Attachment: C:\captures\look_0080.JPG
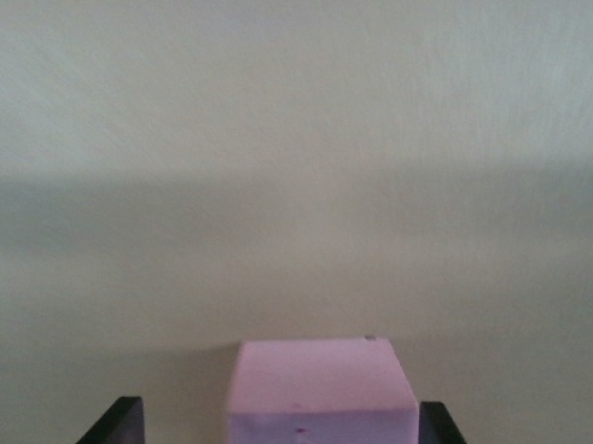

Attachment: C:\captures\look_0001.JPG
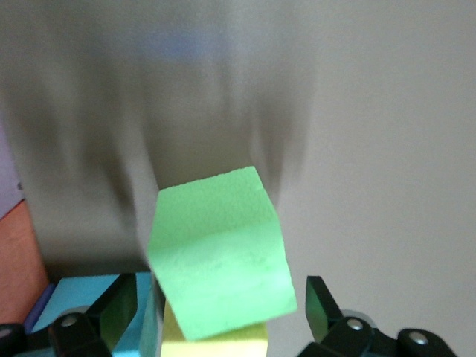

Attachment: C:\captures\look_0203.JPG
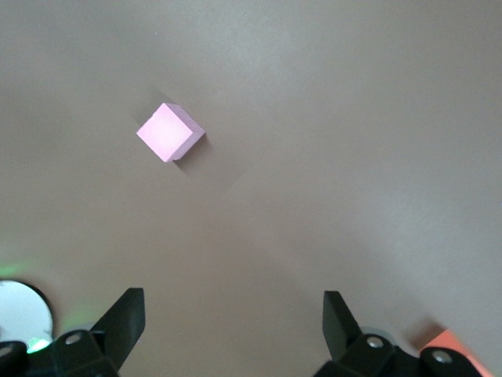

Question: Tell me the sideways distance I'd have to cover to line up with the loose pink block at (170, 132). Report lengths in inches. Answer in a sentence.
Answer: Measured sideways from the fingers, the position of the loose pink block at (170, 132) is 4.2 inches left.

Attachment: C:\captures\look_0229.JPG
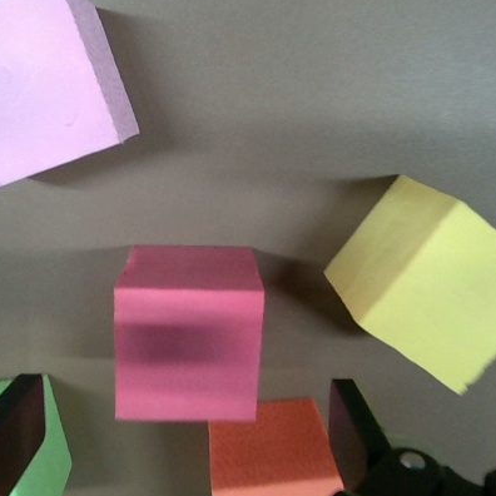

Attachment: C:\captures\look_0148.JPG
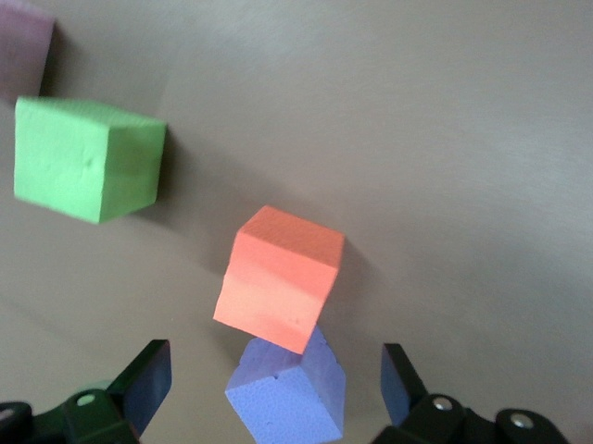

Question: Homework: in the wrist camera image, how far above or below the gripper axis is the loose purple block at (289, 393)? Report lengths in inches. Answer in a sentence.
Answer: Seen from the wrist camera, the loose purple block at (289, 393) sits off the gripper axis vertically, at 2.0 inches down.

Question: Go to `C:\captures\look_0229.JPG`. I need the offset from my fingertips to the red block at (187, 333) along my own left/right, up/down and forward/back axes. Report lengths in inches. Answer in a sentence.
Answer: Relative to the gripper's fingertips, the red block at (187, 333) is positioned 0.1 inches left, 0.5 inches up and 1.3 inches forward.

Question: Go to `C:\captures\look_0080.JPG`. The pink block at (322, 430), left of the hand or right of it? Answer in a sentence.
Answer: With respect to the fingers, the pink block at (322, 430) is located on the right.

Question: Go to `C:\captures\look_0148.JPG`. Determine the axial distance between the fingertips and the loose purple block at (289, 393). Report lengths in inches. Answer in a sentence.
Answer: The approach-axis offset between the TCP and the loose purple block at (289, 393) is 2.3 inches.

